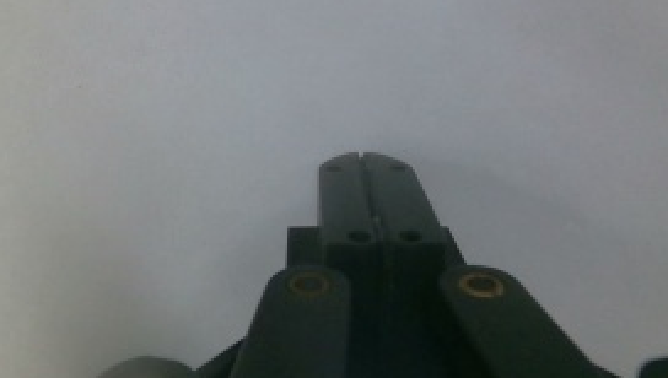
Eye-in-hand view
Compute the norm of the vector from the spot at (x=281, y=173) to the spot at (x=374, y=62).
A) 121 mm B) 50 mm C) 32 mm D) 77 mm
C) 32 mm
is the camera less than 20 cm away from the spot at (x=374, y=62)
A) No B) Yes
B) Yes
